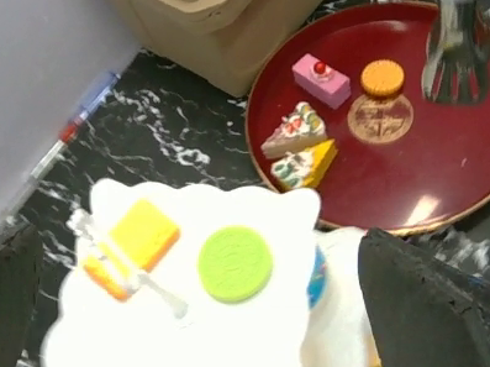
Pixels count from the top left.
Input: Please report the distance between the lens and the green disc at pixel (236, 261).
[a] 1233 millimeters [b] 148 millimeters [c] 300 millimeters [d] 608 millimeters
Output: c
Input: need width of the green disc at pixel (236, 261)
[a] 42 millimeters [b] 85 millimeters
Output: a
